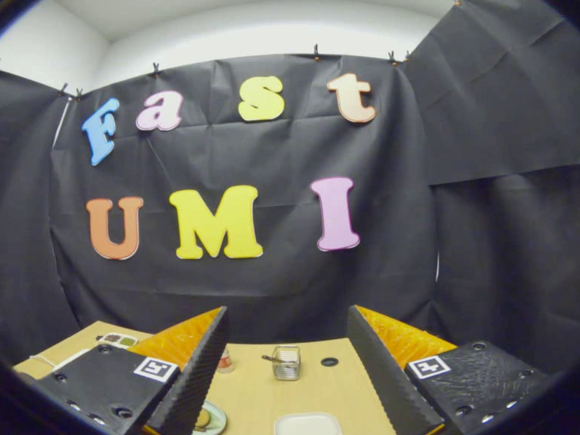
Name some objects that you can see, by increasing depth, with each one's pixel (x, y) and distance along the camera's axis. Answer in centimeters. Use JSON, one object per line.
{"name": "clear square container", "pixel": [289, 370], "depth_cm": 51.7}
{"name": "yellow letter", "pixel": [98, 210], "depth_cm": 83.8}
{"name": "blue letter", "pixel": [98, 125], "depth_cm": 85.4}
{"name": "black curtain", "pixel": [149, 138], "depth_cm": 89.2}
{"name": "pink letter", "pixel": [162, 113], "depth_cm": 89.7}
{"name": "yellow letter", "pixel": [233, 218], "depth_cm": 90.7}
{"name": "pink letter", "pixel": [332, 193], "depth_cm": 91.0}
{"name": "yellow letter", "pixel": [261, 99], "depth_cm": 93.3}
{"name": "orange letter", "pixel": [348, 89], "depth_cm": 94.4}

